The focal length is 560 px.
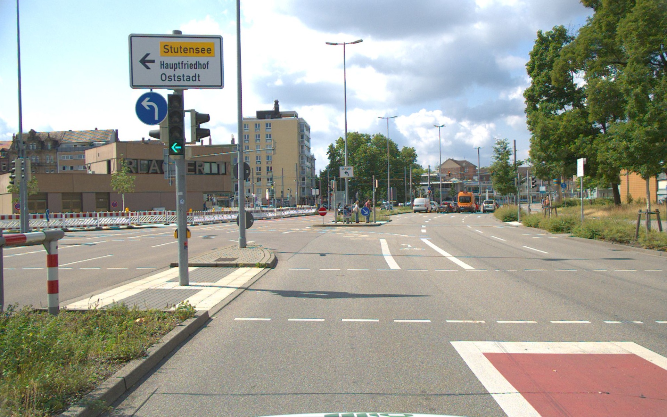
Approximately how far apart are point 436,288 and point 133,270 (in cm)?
728

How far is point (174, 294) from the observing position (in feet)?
33.4

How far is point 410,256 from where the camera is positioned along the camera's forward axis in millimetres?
16885

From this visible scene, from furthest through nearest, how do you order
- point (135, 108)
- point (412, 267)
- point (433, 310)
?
point (412, 267) > point (135, 108) > point (433, 310)

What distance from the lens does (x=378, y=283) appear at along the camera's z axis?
36.3 feet

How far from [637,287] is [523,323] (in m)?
4.41

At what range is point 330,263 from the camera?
1475 centimetres

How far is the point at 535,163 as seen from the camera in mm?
31190

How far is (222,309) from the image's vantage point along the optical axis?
828 cm

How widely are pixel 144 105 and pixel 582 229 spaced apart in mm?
19627

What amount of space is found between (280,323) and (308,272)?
18.3ft

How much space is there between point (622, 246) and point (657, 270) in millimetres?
7024

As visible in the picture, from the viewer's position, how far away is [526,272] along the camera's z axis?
12.7m

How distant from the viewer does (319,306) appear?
862cm

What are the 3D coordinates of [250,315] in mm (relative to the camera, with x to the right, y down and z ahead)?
(-1245, 1476, 7871)

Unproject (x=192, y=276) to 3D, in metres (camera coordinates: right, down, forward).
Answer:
(-3.11, 1.45, 11.97)

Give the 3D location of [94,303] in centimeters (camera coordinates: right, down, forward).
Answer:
(-378, 145, 868)

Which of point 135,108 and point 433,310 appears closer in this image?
point 433,310

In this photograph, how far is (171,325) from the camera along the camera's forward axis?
6.77 metres

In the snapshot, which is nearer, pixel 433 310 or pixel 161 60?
pixel 433 310

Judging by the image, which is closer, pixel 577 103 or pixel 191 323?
pixel 191 323

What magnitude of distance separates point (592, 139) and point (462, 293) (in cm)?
3960

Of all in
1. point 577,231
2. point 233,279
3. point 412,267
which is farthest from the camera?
point 577,231
